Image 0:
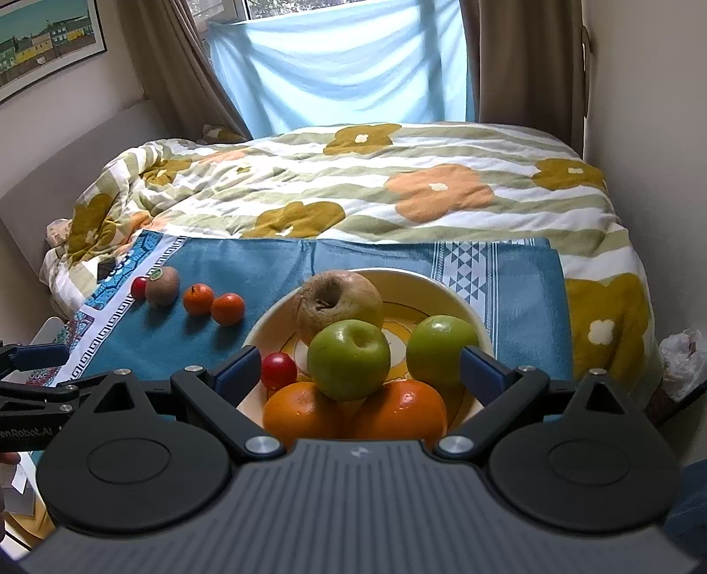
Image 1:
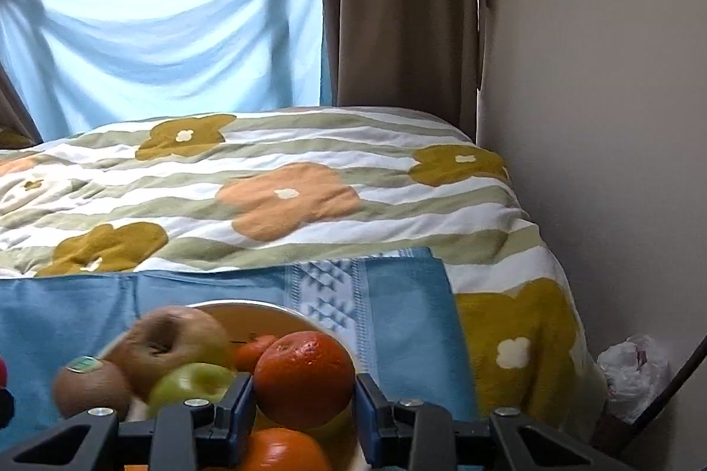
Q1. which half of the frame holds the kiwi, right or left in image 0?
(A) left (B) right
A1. (A) left

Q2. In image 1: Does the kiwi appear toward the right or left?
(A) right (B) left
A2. (B) left

